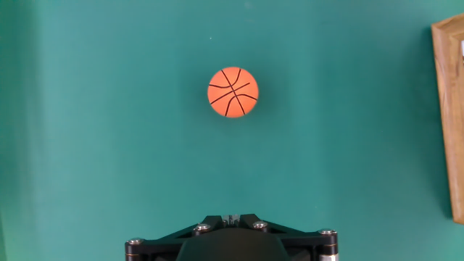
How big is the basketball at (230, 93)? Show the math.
True span ~ 5.8 cm
Opposite edges: (215, 110), (250, 74)
Span in pixels = sqrt((250 - 215)**2 + (110 - 74)**2) = 50 px
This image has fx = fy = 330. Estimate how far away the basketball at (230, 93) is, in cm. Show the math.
Distance from the camera = focal length * true span / span in pixels = 330 * 5.8 / 50 = 38.3 cm
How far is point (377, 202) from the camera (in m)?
0.44
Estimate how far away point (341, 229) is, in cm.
43.8
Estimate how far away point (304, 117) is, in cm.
42.9
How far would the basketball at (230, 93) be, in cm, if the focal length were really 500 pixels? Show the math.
Distance from the camera = focal length * true span / span in pixels = 500 * 5.8 / 50 = 58.0 cm
